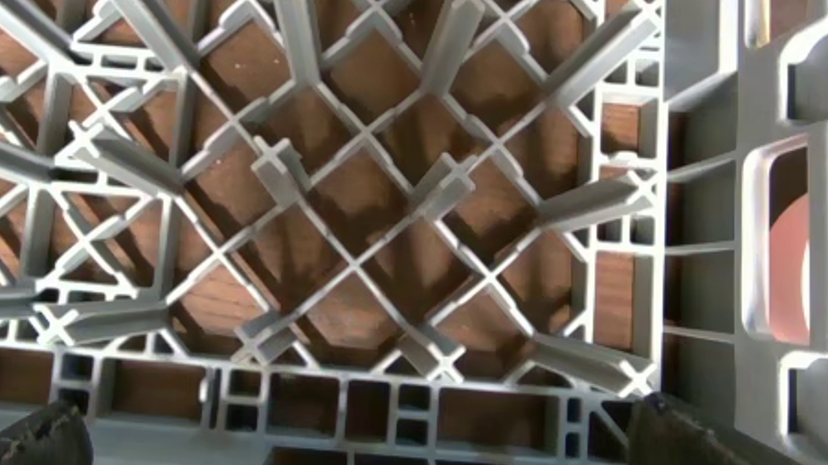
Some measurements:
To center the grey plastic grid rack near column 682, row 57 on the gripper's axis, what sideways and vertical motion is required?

13.5 centimetres to the right, then 2.4 centimetres up

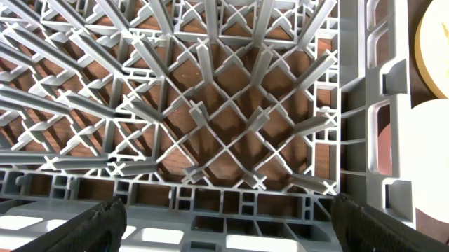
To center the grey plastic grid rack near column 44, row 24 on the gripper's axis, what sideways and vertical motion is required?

22.0 centimetres to the left, then 6.3 centimetres up

